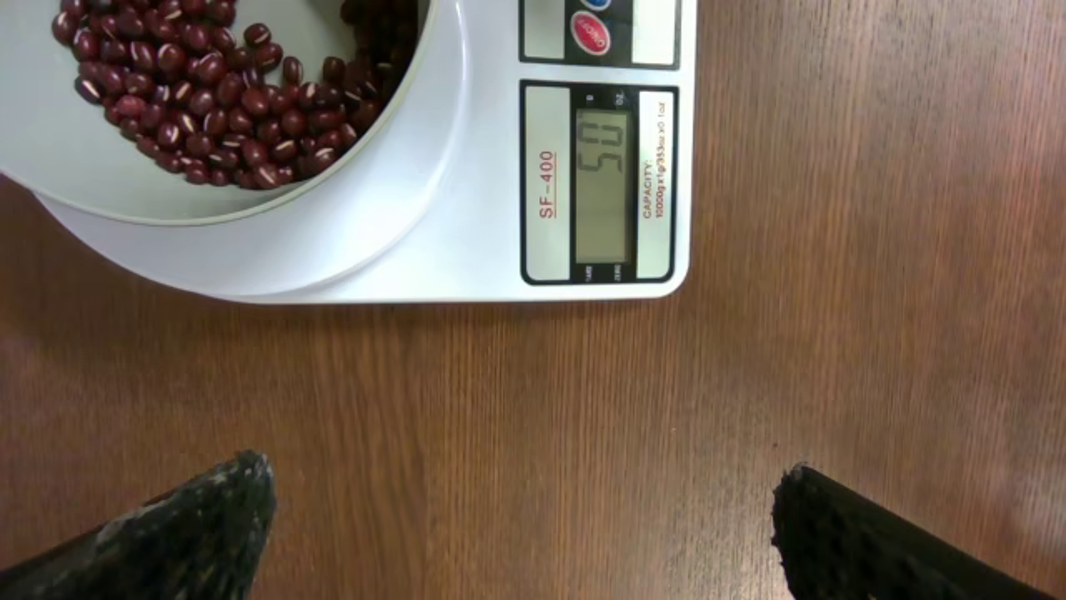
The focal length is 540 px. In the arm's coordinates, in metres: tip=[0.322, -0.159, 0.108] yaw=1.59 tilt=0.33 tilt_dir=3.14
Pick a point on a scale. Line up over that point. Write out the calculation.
Scale: pixel (508, 199)
Spot straight below the gripper: (529, 350)
Error right in the image ~ -0.007 m
Error up in the image ~ 0.057 m
Image right, in the arm's axes = (cos(yaw), sin(yaw)) = (cos(1.59), sin(1.59)) = (-0.019, 1.000)
Image up, in the arm's axes = (-sin(yaw), cos(yaw)) = (-1.000, -0.019)
Move = error right * image right + error up * image up = -0.007 * (-0.019, 1.000) + 0.057 * (-1.000, -0.019) = (-0.057, -0.008) m
New position = tip + move = (0.322, -0.159) + (-0.057, -0.008) = (0.265, -0.167) m
Distance to move = sqrt((-0.057)**2 + (-0.008)**2) = 0.058 m
Lined up already (within 0.02 m)? 0.058 >= 0.02, so no
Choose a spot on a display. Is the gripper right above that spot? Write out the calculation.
Display: pixel (605, 177)
Spot straight below the gripper: (529, 350)
Error right in the image ~ 0.026 m
Error up in the image ~ 0.066 m
Image right, in the arm's axes = (cos(yaw), sin(yaw)) = (cos(1.59), sin(1.59)) = (-0.019, 1.000)
Image up, in the arm's axes = (-sin(yaw), cos(yaw)) = (-1.000, -0.019)
Move = error right * image right + error up * image up = 0.026 * (-0.019, 1.000) + 0.066 * (-1.000, -0.019) = (-0.066, 0.025) m
New position = tip + move = (0.322, -0.159) + (-0.066, 0.025) = (0.256, -0.134) m
Distance to move = sqrt((-0.066)**2 + 0.025**2) = 0.071 m
Lined up (within 0.02 m)? 0.071 >= 0.02, so no
